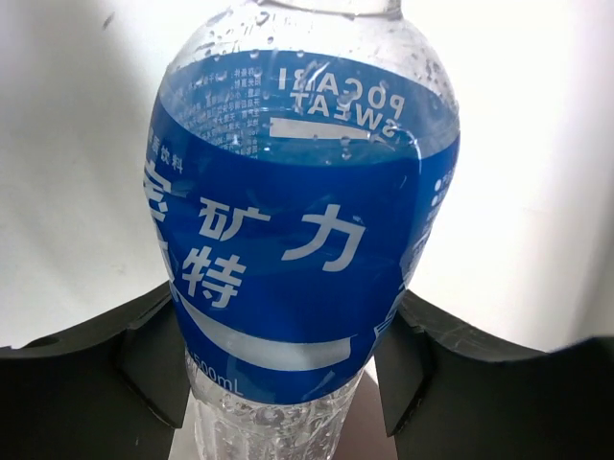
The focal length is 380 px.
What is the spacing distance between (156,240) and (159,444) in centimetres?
18.6

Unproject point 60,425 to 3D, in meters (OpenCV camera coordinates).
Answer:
(-0.040, 0.032, 0.062)

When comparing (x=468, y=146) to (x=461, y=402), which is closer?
(x=461, y=402)

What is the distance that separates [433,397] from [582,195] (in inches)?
21.74

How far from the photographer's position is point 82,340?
0.075 m

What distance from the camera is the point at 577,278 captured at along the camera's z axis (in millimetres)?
612

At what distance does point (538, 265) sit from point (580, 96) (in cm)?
24.0

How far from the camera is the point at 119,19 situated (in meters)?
0.196

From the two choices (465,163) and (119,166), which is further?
(465,163)

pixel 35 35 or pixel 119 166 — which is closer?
pixel 35 35

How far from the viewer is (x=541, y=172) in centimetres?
42.6

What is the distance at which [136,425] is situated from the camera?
8.4 centimetres

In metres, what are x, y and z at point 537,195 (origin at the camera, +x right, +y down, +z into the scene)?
(0.284, -0.045, 0.445)

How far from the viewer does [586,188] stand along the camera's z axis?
0.488 meters

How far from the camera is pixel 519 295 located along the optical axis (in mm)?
549

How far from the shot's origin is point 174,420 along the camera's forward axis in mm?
107

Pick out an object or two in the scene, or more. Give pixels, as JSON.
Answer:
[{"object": "blue-label bottle", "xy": [298, 241]}]

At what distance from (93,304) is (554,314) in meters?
0.707
